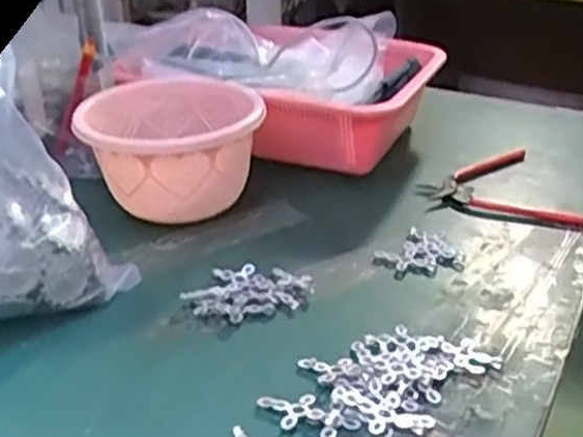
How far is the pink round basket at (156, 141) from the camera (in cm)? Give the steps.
Endpoints: (71, 119), (264, 119)
Actual size ≈ 16.0 cm
Size in the image = 264 - 71 = 193 px
Focal length ≈ 750 px
Distance = focal length · actual size / size in the image = 750 · 16.0 / 193 = 62.2 cm
